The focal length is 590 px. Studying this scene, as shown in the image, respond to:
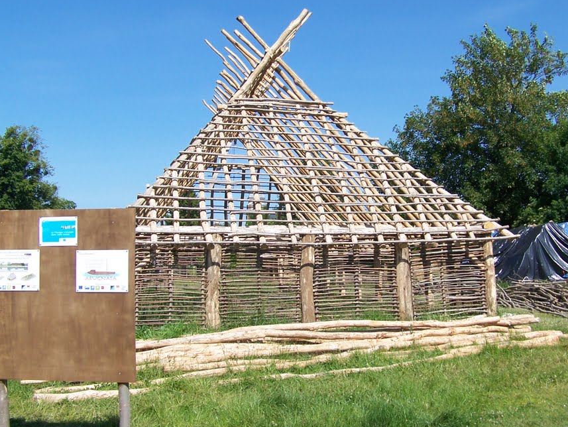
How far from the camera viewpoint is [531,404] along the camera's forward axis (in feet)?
21.2

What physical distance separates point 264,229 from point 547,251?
1212 centimetres

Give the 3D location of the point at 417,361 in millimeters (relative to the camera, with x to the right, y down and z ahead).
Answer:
(1859, 2047, 8154)

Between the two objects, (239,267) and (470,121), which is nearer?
(239,267)

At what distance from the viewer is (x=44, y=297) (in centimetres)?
494

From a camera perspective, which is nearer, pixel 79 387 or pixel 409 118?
pixel 79 387

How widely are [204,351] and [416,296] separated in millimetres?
5399

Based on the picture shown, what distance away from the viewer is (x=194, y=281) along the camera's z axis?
10.8 meters

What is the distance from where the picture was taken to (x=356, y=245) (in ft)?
38.4

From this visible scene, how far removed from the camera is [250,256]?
11.2 metres

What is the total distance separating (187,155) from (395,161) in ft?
15.5

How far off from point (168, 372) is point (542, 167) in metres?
22.3

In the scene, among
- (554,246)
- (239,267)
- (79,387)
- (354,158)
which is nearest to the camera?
(79,387)

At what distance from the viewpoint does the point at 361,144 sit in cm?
1338

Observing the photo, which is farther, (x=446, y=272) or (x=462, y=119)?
(x=462, y=119)

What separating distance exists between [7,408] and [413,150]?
1016 inches

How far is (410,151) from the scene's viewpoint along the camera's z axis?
29.0 metres

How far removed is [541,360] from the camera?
26.7 ft

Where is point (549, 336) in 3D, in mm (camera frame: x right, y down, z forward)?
(4169, 1933, 9210)

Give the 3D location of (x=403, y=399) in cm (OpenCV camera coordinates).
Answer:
(129, 201, 634)

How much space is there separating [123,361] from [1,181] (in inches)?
832

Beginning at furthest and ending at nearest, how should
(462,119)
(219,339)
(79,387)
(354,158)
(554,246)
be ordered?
(462,119) > (554,246) > (354,158) > (219,339) > (79,387)

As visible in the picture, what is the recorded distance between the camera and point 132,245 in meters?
4.83
